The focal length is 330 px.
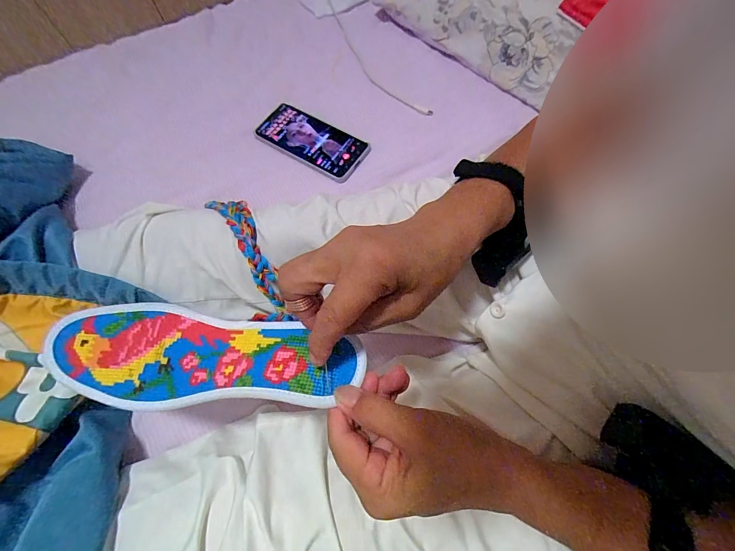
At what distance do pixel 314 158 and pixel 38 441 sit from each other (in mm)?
415

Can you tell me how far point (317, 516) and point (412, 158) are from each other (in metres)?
0.431

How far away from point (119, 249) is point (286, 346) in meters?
0.258

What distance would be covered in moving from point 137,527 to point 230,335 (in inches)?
6.72

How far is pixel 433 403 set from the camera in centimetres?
29.5

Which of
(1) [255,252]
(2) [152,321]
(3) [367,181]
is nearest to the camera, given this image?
(2) [152,321]

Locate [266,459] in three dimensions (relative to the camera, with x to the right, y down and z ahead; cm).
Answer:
(-7.9, 14.4, 26.1)

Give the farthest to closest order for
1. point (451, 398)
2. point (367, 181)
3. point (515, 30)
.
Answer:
point (515, 30) → point (367, 181) → point (451, 398)

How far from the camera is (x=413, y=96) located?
1.720ft

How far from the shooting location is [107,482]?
0.909ft

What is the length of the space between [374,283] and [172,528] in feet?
0.846

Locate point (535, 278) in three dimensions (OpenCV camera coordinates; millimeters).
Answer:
(156, 3, 309)

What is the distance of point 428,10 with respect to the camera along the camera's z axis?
562 mm

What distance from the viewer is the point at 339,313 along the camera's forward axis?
0.613 ft

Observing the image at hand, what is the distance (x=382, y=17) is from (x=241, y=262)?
54.6cm

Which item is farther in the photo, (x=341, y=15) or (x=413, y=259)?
(x=341, y=15)

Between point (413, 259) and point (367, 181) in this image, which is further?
point (367, 181)

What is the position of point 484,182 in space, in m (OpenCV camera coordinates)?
(0.091, -0.073, 0.260)

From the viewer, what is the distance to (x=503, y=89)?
0.531 m

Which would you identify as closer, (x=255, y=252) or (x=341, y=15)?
(x=255, y=252)

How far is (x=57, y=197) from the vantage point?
0.412 meters

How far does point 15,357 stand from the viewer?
311 mm

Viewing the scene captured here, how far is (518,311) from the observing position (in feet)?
0.990
